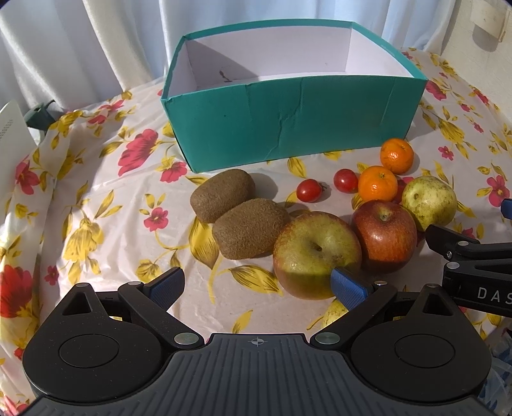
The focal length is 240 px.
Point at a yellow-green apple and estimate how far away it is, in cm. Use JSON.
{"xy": [317, 243], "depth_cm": 17.4}
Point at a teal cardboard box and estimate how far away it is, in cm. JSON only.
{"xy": [267, 90], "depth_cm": 18.9}
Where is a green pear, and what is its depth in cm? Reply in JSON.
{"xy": [431, 200], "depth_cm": 18.1}
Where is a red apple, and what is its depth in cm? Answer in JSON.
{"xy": [384, 227], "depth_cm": 17.4}
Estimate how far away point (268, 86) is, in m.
0.186
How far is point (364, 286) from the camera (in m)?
0.096
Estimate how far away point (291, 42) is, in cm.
32.2
